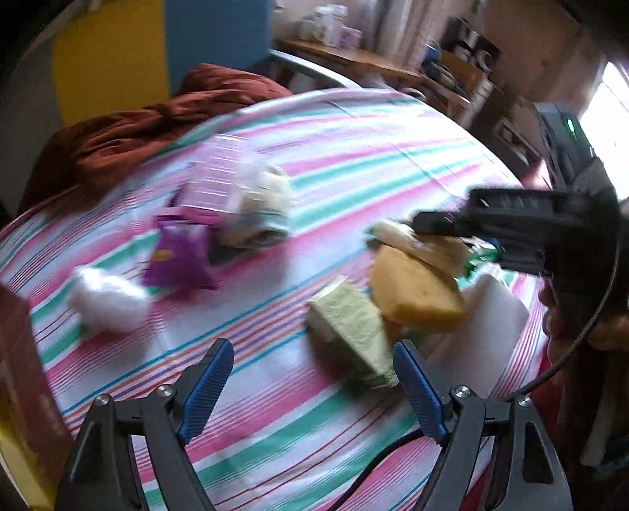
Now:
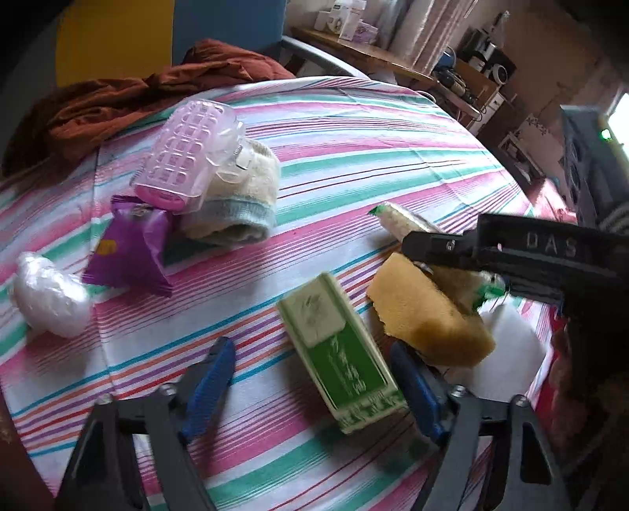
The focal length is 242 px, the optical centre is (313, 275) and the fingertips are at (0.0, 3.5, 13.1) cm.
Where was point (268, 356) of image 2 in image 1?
[295, 330]
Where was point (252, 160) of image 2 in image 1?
[270, 180]
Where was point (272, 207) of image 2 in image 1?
[288, 215]
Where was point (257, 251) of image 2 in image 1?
[280, 250]
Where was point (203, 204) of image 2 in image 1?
[235, 218]
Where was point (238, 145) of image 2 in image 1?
[259, 170]
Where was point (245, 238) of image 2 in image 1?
[269, 241]
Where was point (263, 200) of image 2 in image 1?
[281, 211]
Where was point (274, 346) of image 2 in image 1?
[299, 322]
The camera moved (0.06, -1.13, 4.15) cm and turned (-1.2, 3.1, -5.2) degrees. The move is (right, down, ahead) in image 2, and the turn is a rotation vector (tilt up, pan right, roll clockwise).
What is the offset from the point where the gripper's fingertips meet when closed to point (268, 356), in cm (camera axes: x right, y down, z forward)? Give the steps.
Same point in image 1: (295, 330)
Lens distortion: too large to triangulate
Depth by eye ≈ 12.2 cm
Right of the camera ≈ -2.4 cm
Down from the camera ≈ 4.3 cm
From the fingertips = (right, down, depth) - fingertips = (-2.4, 4.3, 12.2) - (0.0, 3.5, 13.1) = (-2.4, 0.8, -0.9) cm
Between the fingers? maybe
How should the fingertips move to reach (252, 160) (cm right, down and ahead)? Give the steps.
Same point in image 1: (270, 180)
Lens distortion: too large to triangulate
Depth by eye ≈ 12.3 cm
Right of the camera ≈ -3.4 cm
Down from the camera ≈ -6.5 cm
From the fingertips = (right, down, depth) - fingertips = (-3.4, -6.5, 12.3) - (0.0, 3.5, 13.1) = (-3.4, -10.0, -0.8) cm
Between the fingers? no
